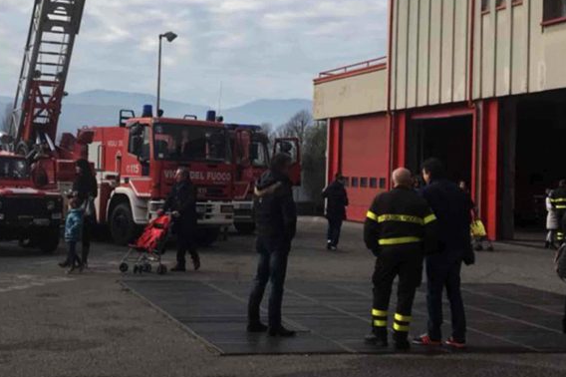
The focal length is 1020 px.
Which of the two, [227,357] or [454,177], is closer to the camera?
[227,357]

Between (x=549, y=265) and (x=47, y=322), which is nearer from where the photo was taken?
(x=47, y=322)

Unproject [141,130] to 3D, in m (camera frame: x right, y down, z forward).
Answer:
(-2.93, -1.21, 21.06)

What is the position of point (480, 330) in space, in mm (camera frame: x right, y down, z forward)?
(2136, 1531, 11246)

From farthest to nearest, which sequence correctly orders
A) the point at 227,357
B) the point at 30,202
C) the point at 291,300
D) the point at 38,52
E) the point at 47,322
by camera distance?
the point at 38,52 > the point at 30,202 > the point at 291,300 > the point at 47,322 > the point at 227,357

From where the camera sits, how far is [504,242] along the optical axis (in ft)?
89.9

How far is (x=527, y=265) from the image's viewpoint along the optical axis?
67.1 feet

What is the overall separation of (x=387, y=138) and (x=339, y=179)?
1091cm

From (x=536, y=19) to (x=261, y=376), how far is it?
18.9 m

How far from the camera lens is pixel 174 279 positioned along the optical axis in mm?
15511

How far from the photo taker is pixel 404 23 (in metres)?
32.0

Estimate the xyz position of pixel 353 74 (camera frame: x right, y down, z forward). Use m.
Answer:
(2.49, -4.05, 36.22)

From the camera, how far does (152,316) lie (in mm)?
11489

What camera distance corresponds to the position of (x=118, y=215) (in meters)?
21.9

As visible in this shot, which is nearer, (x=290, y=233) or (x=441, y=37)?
(x=290, y=233)

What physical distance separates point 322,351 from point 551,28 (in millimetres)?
17091

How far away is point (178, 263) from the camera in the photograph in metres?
17.0

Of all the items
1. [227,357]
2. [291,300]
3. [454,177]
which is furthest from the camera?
[454,177]

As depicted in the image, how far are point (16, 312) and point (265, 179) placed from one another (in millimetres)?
3412

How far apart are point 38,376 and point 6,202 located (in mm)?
11711

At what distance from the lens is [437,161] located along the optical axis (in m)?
10.3

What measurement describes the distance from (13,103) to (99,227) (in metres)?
6.00

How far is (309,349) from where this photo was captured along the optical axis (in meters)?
9.65
